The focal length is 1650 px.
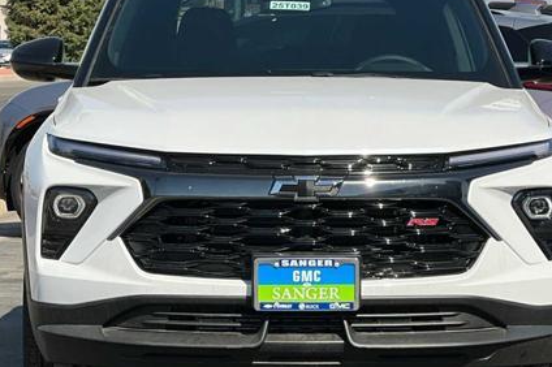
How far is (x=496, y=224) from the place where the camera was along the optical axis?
5.50m

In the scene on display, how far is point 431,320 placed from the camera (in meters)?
5.50

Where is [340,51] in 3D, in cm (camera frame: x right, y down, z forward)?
(27, -55, 688)

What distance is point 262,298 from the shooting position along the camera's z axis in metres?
5.41

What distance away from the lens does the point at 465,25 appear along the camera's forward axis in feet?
23.1

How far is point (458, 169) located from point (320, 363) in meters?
0.80

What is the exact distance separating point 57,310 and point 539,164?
1710mm

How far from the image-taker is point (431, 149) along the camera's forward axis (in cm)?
550

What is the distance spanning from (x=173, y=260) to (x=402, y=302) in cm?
77

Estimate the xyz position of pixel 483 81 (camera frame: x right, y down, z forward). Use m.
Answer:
(0.84, -0.41, 6.66)

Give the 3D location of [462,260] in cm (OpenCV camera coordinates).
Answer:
(62, 26, 550)

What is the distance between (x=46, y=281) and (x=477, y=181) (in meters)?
1.49

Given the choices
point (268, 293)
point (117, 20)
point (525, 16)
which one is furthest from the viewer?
point (525, 16)

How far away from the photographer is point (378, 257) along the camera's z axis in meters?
5.48

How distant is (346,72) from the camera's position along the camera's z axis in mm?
6738

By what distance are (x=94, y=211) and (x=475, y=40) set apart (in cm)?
216

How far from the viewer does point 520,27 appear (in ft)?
40.4

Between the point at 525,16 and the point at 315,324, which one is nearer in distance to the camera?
the point at 315,324

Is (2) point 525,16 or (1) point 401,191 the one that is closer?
(1) point 401,191

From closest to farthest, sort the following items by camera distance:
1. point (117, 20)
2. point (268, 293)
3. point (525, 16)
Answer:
1. point (268, 293)
2. point (117, 20)
3. point (525, 16)

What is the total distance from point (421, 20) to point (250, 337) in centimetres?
212

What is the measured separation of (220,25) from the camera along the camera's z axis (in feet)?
22.9
